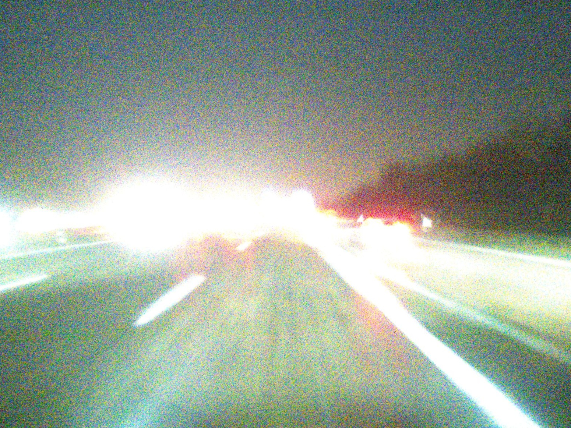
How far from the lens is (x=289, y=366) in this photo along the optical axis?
607 centimetres

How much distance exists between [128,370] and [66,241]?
26007mm

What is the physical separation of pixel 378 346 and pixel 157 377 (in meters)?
2.49

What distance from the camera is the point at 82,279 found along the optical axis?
13135mm

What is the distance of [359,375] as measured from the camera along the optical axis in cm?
561

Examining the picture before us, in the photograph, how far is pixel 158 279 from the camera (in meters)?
12.8

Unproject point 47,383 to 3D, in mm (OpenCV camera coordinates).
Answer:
(-2103, 1429, 5313)

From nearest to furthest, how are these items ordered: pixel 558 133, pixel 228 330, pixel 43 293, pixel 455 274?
1. pixel 228 330
2. pixel 43 293
3. pixel 455 274
4. pixel 558 133

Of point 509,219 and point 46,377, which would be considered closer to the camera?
point 46,377

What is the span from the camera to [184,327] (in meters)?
7.84

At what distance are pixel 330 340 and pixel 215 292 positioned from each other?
4.81 meters

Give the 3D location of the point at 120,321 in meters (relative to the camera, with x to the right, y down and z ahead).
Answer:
(-2.28, 1.41, 8.27)

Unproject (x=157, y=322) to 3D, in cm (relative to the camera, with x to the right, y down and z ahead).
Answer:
(-176, 143, 825)

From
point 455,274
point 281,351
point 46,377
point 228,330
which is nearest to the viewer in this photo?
point 46,377

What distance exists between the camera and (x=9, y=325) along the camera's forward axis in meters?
8.05

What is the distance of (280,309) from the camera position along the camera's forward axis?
9.37m

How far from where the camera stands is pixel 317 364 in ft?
19.7

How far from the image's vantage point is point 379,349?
6.59 metres

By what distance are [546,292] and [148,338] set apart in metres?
8.37

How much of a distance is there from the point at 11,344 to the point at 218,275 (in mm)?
7172

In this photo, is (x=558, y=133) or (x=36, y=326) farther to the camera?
(x=558, y=133)

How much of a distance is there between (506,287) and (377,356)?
22.7 ft
